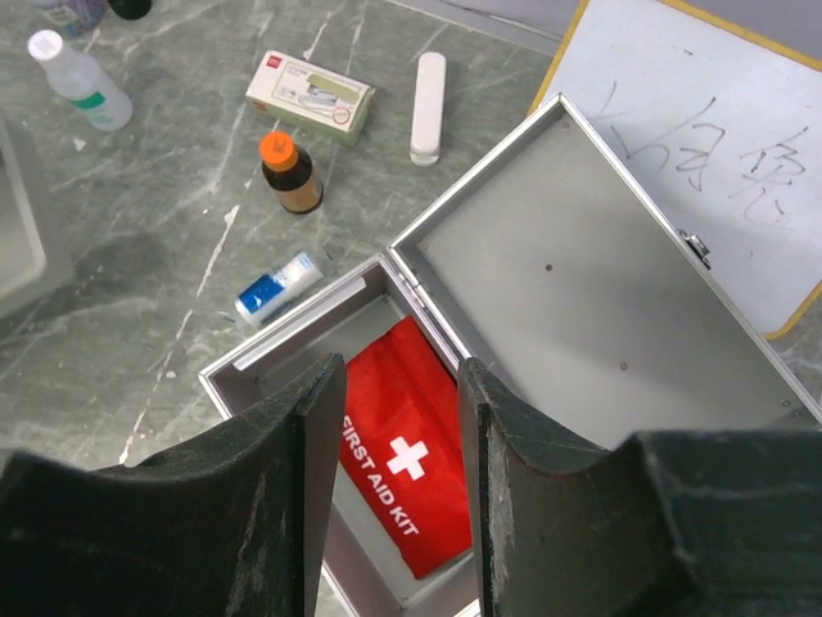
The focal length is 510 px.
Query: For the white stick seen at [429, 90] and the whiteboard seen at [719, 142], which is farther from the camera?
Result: white stick
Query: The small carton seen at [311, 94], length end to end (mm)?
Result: 116
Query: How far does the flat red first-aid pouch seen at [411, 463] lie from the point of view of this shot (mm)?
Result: 413
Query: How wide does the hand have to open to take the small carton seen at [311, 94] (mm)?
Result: 58
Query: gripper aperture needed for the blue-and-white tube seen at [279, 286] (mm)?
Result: 33
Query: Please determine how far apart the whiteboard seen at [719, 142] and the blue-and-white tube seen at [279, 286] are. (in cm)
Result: 39.8
